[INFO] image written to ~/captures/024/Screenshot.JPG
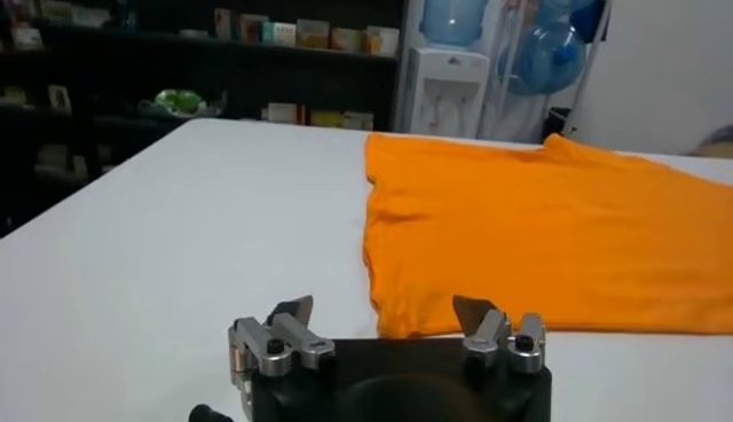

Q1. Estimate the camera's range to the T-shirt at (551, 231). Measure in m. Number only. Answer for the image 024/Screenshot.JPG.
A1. 0.388

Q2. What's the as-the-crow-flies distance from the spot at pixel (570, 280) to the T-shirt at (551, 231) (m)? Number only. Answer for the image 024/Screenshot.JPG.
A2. 0.087

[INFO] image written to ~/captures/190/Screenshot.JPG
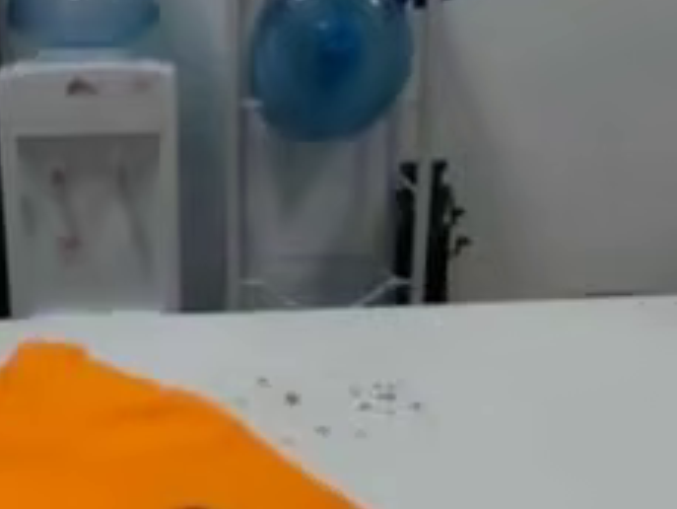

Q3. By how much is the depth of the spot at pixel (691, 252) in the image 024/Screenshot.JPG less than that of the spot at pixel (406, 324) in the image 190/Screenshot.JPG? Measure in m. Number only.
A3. 0.321

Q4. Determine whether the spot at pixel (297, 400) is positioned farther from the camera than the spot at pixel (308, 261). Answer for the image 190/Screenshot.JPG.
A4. No.

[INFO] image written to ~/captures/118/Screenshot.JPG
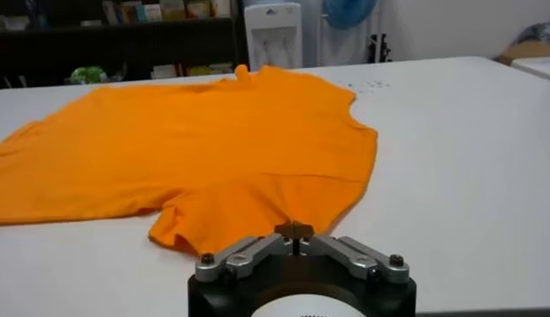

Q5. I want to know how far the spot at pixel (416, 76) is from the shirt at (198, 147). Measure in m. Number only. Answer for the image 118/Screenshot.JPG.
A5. 0.452

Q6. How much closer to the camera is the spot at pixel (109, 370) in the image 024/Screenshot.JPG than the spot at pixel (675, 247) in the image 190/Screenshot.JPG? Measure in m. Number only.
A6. 1.983

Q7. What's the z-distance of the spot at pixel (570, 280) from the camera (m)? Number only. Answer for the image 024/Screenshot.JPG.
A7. 0.312

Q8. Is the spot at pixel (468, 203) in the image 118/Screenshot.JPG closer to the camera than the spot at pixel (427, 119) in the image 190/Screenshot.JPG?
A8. Yes.

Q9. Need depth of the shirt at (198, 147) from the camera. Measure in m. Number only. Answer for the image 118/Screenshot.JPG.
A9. 0.380

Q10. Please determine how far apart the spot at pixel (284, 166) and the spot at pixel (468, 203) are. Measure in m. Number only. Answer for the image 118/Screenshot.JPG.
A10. 0.179

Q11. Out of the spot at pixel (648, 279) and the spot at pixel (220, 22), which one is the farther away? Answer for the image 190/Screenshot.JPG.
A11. spot at pixel (648, 279)

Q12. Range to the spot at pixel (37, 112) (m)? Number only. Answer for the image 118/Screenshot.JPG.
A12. 0.560

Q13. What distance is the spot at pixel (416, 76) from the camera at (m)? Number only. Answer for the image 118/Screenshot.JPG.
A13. 0.570

